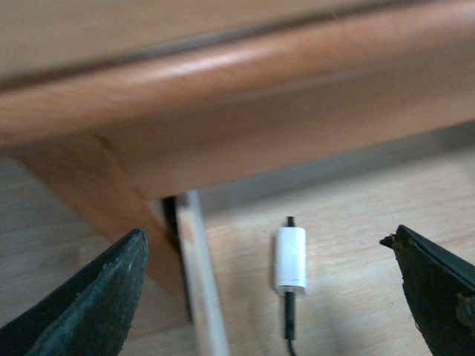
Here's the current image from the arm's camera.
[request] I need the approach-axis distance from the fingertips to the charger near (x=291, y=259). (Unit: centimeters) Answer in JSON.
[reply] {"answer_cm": 9.3}
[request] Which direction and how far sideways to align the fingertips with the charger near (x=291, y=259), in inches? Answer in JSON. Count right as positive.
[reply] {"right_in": 1.3}
